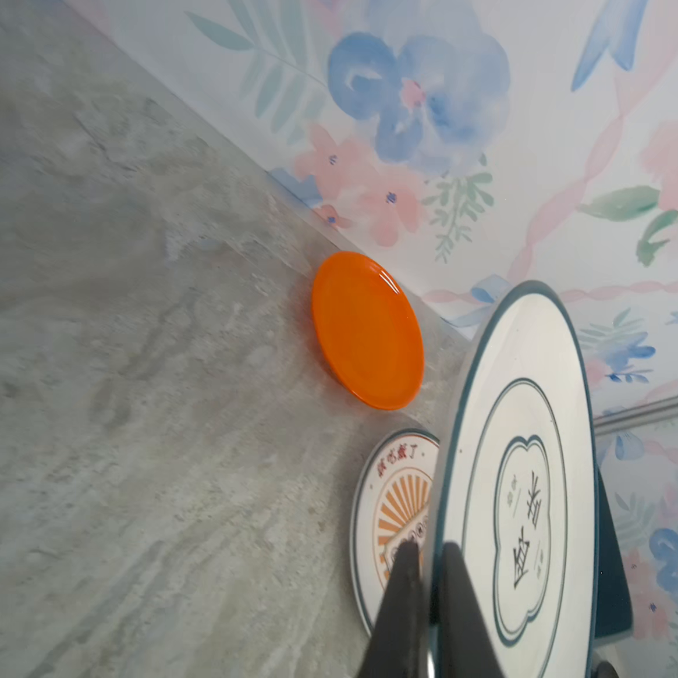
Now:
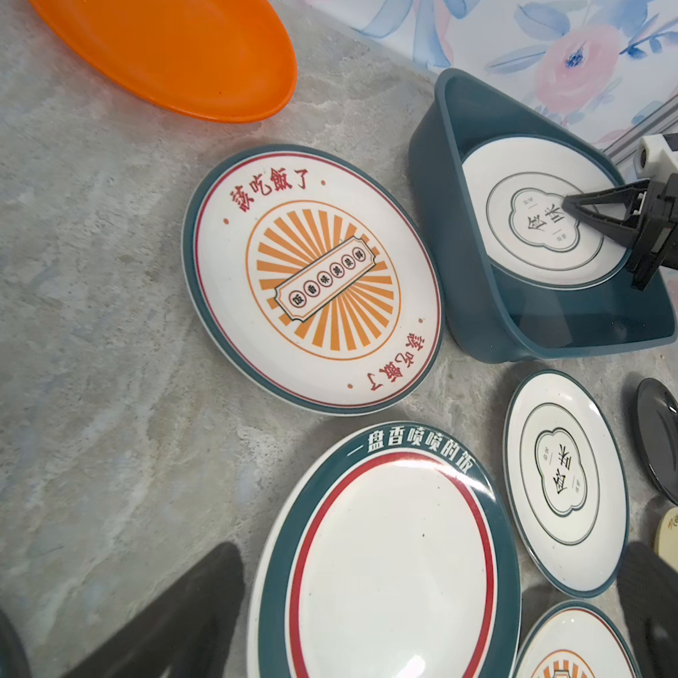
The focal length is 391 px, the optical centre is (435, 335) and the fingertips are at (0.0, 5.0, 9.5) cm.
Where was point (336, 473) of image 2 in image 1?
out of view
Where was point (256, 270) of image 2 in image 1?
[377, 527]
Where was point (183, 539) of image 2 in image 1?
out of view
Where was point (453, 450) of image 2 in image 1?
out of view
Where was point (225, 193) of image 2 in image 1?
[375, 464]
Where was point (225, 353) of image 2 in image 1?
[362, 611]
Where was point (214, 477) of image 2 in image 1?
out of view
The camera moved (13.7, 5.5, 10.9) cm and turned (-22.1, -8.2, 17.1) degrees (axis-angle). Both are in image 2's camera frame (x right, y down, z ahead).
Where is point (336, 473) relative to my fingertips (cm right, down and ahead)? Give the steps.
Same point in image 1: out of view, so can't triangulate
Depth by eye ≈ 22.8 cm
Right of the camera ≈ -5.8 cm
Down from the camera ≈ 7.5 cm
Offset = (right, down, depth) - fingertips = (-5.8, 7.5, 22.8) - (0.0, 5.0, 9.5) = (-5.8, 2.5, 13.3) cm
Would closing now pinch that exact spot? no
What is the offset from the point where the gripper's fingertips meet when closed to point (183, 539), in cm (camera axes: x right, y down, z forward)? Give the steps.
Same point in image 1: out of view, so can't triangulate
Depth by eye ≈ 18.3 cm
Right of the camera ≈ -11.8 cm
Down from the camera ≈ 8.9 cm
Offset = (right, down, depth) - fingertips = (-11.8, 8.9, 18.3) - (0.0, 5.0, 9.5) = (-11.8, 3.9, 8.8) cm
Would closing now pinch that exact spot? no
